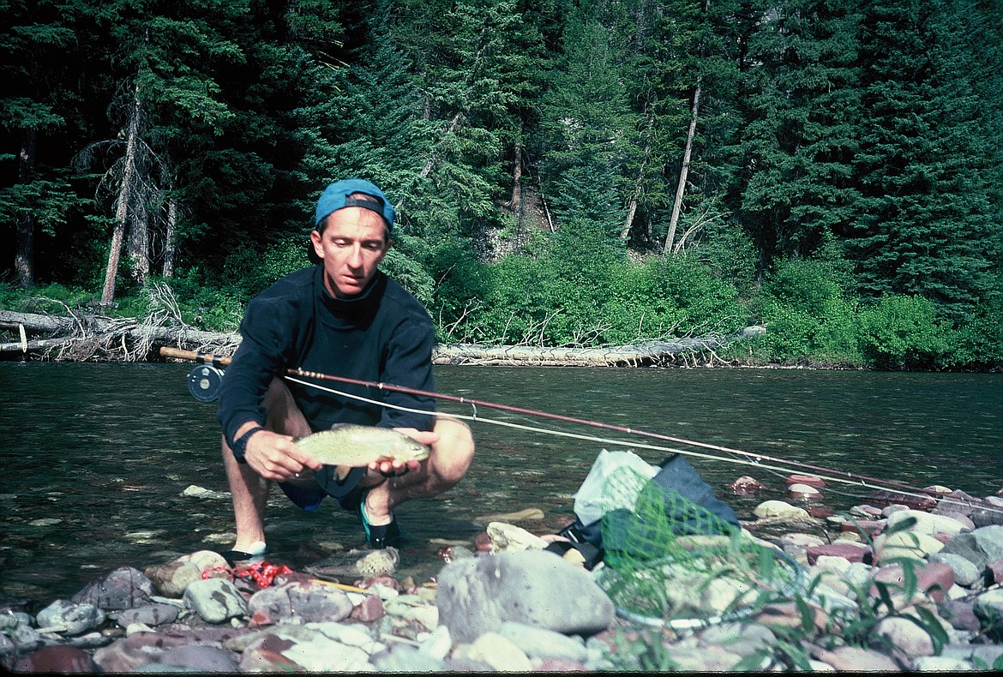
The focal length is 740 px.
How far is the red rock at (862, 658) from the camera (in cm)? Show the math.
Endpoints: (818, 658), (893, 658)
Real size: about 23.9 cm
Apparent size = 893 - 818 = 75 px
Depth = focal length * real size / apparent size = 740 * 23.9 / 75 = 235.8 cm
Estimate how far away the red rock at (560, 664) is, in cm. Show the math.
Endpoints: (533, 670), (587, 670)
Real size: about 16.9 cm
Apparent size = 587 - 533 = 54 px
Depth = focal length * real size / apparent size = 740 * 16.9 / 54 = 231.6 cm
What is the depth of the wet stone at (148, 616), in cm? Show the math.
Endpoints: (117, 614), (178, 614)
Real size: about 25.2 cm
Apparent size = 178 - 117 = 61 px
Depth = focal length * real size / apparent size = 740 * 25.2 / 61 = 305.7 cm
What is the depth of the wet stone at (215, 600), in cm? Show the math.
Endpoints: (186, 602), (246, 602)
Real size: about 25.6 cm
Apparent size = 246 - 186 = 60 px
Depth = focal length * real size / apparent size = 740 * 25.6 / 60 = 315.7 cm
